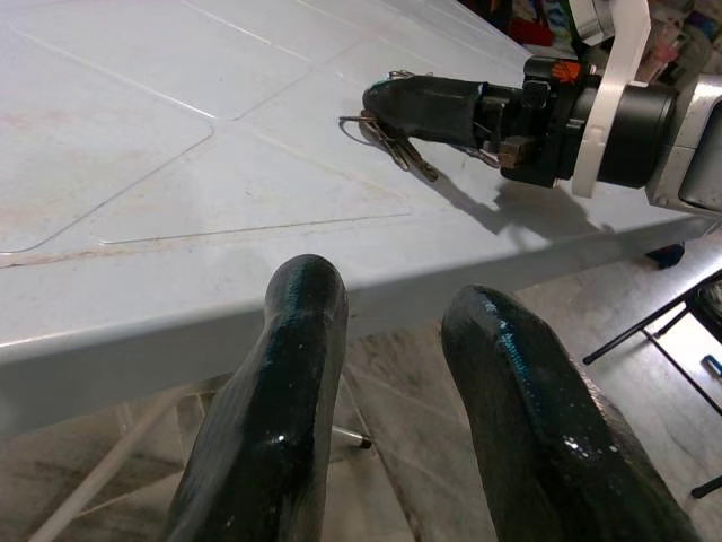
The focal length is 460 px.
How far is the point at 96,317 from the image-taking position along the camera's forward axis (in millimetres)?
123

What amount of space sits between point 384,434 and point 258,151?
821mm

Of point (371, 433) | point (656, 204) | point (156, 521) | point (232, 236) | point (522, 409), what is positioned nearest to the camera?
point (522, 409)

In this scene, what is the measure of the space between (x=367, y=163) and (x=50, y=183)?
0.13 meters

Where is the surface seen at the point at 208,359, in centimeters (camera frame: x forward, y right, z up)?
(14.5, -5.0, -2.8)

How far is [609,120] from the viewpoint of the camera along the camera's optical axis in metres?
0.19

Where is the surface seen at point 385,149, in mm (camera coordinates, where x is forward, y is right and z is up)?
(245, 11, 65)

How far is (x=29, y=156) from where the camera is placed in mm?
153

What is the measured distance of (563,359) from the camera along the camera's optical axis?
6.8 cm

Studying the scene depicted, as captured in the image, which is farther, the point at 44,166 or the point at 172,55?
the point at 172,55

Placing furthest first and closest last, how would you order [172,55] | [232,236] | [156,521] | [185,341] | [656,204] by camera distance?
[156,521]
[172,55]
[656,204]
[232,236]
[185,341]

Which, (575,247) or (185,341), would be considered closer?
(185,341)

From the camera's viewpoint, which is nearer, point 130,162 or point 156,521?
point 130,162

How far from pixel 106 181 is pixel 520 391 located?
0.503 feet

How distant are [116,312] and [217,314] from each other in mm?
27

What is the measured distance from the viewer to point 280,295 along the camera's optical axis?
93 millimetres

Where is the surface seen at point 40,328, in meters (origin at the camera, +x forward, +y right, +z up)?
(0.116, -0.083, -0.015)

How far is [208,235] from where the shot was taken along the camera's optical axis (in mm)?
158

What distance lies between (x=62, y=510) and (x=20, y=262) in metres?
0.65

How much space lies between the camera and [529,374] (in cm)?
6.5

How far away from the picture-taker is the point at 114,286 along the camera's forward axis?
0.13m

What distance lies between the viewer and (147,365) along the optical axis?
132 millimetres

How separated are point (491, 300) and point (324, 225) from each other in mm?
109
